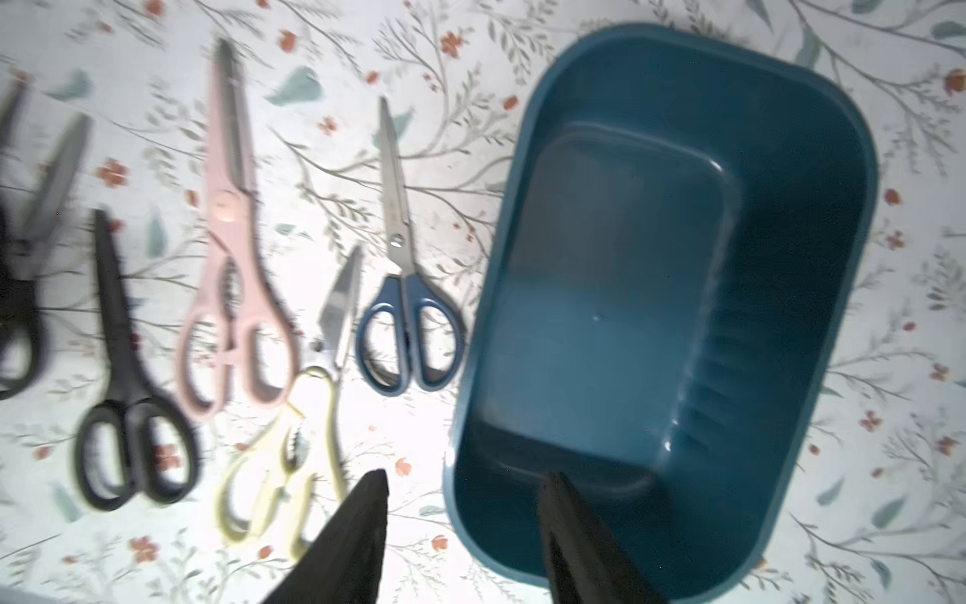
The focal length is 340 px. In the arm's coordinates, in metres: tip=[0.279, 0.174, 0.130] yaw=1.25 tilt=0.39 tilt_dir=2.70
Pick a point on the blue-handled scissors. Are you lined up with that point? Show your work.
Blue-handled scissors: pixel (407, 296)
Where the gripper would land: (464, 404)
Gap right in the image ≈ -0.034 m
Gap up in the image ≈ 0.041 m
Image right, in the arm's axes = (cos(yaw), sin(yaw)) = (cos(1.25), sin(1.25)) = (0.315, 0.949)
Image up, in the arm's axes = (-sin(yaw), cos(yaw)) = (-0.949, 0.315)
Move = gap right × image right + gap up × image up = -0.034 × (0.315, 0.949) + 0.041 × (-0.949, 0.315) = (-0.050, -0.019) m
Target = tip + move = (0.279, 0.174) + (-0.050, -0.019) = (0.229, 0.155) m
Distance to move = √((-0.050)² + (-0.019)²) = 0.053 m
Lined up (within 0.02 m)? 0.053 ≥ 0.02, so no
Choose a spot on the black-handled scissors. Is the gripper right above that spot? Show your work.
Black-handled scissors: pixel (132, 405)
Where the gripper would land: (464, 404)
Gap right in the image ≈ -0.210 m
Gap up in the image ≈ -0.027 m
Image right, in the arm's axes = (cos(yaw), sin(yaw)) = (cos(1.25), sin(1.25)) = (0.315, 0.949)
Image up, in the arm's axes = (-sin(yaw), cos(yaw)) = (-0.949, 0.315)
Move = gap right × image right + gap up × image up = -0.210 × (0.315, 0.949) + (-0.027) × (-0.949, 0.315) = (-0.041, -0.208) m
Target = tip + move = (0.279, 0.174) + (-0.041, -0.208) = (0.238, -0.034) m
Distance to move = √((-0.041)² + (-0.208)²) = 0.212 m
Lined up (within 0.02 m)? 0.212 ≥ 0.02, so no
